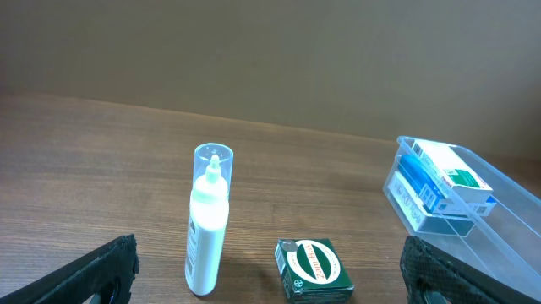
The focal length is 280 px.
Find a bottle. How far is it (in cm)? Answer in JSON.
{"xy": [213, 161], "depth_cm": 19.4}
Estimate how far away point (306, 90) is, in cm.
59.9
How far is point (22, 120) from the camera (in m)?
0.444
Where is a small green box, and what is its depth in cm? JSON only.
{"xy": [316, 281], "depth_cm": 26.1}
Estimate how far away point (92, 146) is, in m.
0.421
